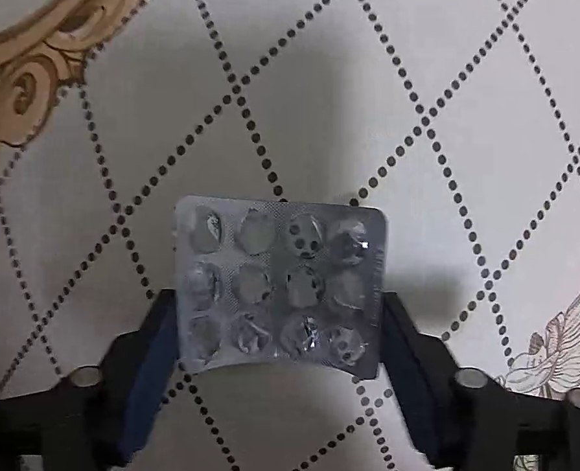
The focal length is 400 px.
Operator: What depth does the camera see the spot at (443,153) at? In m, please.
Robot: Somewhere near 0.126 m.
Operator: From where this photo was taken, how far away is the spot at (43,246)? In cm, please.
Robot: The spot at (43,246) sits about 13.4 cm away.
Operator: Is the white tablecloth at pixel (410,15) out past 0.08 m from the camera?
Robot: yes
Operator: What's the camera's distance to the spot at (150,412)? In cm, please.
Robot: 8.1 cm, roughly.
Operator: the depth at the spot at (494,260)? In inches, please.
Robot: 5.0 in from the camera.
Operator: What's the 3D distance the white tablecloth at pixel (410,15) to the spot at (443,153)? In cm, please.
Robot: I'd say 5.2 cm.
